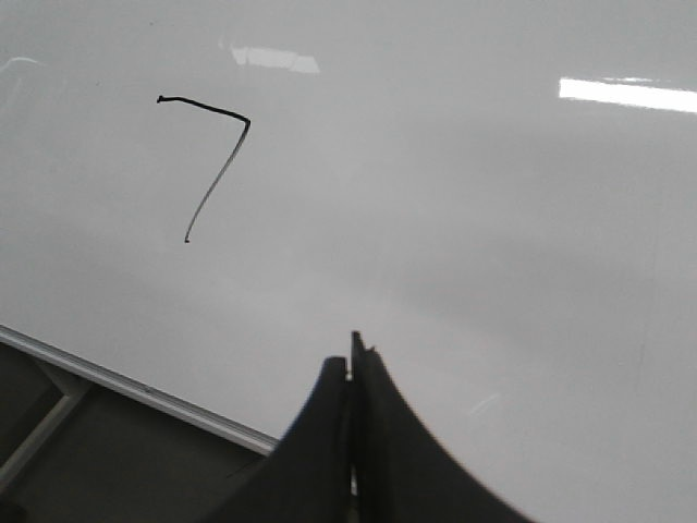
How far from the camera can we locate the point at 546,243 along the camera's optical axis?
1.034 ft

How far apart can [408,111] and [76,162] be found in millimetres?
304

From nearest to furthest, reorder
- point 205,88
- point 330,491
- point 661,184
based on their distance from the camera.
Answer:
1. point 330,491
2. point 661,184
3. point 205,88

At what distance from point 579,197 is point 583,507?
195mm

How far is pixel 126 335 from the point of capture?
48.5 cm

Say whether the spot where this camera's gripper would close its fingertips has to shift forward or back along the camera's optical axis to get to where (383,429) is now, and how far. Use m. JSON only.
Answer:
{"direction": "back", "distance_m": 0.034}

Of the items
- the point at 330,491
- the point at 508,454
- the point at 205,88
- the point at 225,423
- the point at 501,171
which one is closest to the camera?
the point at 330,491

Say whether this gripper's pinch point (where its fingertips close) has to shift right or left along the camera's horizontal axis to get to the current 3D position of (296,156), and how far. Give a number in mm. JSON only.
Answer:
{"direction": "left", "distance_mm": 37}

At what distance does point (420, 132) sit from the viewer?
13.10 inches

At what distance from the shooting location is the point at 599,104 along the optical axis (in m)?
0.29

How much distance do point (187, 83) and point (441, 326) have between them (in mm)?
255

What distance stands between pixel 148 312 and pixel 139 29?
0.23 metres

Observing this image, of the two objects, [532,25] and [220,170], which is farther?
[220,170]

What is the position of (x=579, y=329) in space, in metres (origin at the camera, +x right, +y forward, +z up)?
(0.138, 0.318, -0.047)

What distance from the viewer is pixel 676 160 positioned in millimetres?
279

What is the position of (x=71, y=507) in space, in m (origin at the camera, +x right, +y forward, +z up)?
(-0.561, 1.107, -0.529)

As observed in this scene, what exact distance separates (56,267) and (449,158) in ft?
1.27

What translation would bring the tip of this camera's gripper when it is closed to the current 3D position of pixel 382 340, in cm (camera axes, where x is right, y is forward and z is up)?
(2.3, 26.0, -3.2)

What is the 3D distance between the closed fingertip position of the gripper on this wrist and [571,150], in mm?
236

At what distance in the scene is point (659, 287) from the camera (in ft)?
0.97

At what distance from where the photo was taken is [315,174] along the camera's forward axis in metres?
0.37

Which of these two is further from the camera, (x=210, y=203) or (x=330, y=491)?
(x=210, y=203)

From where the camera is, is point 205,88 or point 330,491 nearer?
point 330,491

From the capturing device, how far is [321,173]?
37.0 cm

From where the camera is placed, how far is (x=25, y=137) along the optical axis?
486 mm

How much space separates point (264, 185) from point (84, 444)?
1.07m

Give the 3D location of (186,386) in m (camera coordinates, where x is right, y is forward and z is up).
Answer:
(-0.136, 0.464, -0.118)
